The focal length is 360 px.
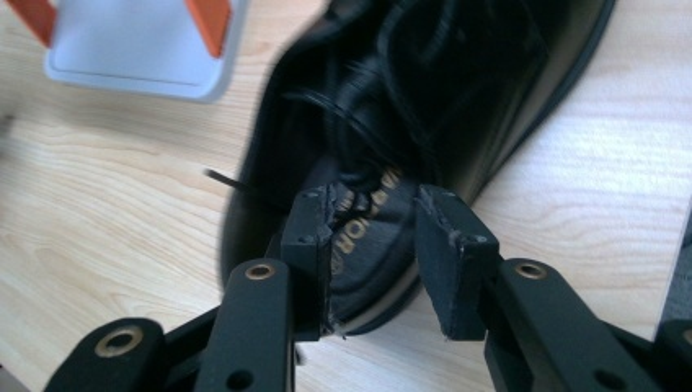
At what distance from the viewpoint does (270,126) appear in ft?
0.454

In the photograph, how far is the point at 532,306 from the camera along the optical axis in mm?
60

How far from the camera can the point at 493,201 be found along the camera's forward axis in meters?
0.185

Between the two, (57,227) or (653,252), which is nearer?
(653,252)

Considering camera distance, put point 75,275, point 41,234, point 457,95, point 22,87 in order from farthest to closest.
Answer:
1. point 22,87
2. point 41,234
3. point 75,275
4. point 457,95

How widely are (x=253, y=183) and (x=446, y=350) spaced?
13.3cm

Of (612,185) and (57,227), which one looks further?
(57,227)

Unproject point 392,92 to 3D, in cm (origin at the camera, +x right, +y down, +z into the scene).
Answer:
(1.5, -3.2, 11.2)

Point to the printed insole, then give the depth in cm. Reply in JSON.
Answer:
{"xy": [371, 224], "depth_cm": 15.1}

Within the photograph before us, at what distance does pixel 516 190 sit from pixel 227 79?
0.210 meters

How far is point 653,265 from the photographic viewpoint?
0.506 ft

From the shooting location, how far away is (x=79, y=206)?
1.092 feet

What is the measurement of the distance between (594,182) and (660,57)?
0.061m

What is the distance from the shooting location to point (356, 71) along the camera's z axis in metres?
0.113

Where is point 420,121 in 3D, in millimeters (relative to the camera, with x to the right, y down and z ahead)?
(25, -25, 120)

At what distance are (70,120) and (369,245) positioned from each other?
35.6 cm

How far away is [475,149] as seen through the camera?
14.0cm

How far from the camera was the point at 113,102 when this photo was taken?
322 millimetres
